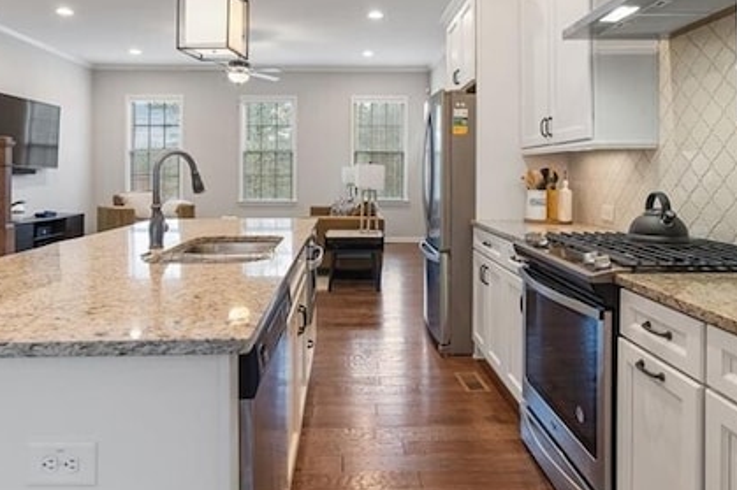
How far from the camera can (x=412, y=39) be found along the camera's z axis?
785 cm

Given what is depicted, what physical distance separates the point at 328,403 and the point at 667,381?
1.99 metres

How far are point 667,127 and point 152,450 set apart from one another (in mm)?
2493

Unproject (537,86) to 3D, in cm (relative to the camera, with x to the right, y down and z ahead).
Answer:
(99, -93, 341)

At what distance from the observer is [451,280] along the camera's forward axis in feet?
13.5

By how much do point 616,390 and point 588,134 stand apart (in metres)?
1.34

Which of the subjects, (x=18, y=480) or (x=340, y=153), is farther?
(x=340, y=153)

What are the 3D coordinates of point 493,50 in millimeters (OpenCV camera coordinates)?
(802, -1256, 3729)

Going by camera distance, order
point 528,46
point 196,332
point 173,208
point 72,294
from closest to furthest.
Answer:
point 196,332 < point 72,294 < point 528,46 < point 173,208

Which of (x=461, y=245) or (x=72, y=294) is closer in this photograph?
(x=72, y=294)

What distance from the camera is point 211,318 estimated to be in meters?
1.20

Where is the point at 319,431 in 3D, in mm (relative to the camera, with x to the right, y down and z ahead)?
(-232, 873, 2888)

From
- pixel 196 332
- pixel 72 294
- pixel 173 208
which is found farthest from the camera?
pixel 173 208

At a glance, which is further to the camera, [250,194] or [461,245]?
[250,194]

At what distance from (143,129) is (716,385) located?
33.3 ft

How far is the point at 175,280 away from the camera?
1.66 metres

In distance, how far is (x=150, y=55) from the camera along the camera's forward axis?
9048 millimetres

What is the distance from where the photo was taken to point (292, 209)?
10.3 metres

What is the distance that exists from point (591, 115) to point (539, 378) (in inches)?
48.1

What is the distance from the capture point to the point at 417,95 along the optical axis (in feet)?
33.0

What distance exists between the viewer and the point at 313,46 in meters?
8.36

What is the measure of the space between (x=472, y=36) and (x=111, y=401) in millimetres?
3412

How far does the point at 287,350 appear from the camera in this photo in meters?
1.81
